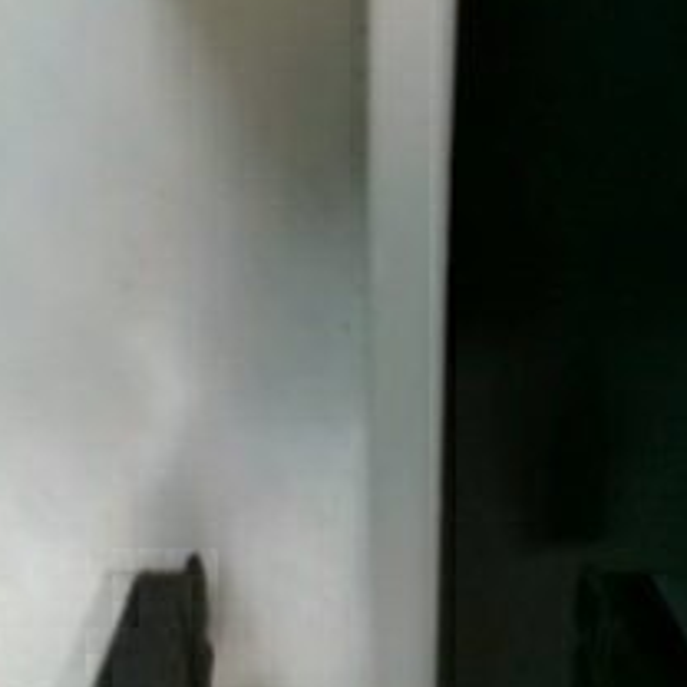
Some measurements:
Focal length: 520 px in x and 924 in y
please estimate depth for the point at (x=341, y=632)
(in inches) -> roughly 3.7in
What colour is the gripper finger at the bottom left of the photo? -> Dark grey or black.
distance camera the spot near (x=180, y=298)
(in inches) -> roughly 3.2in
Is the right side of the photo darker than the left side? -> Yes, much darker.
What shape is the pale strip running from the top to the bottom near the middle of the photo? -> It is a long, narrow, straight vertical band.
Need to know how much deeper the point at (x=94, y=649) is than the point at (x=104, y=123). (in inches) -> roughly 0.8in
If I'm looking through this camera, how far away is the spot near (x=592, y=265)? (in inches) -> roughly 3.2in
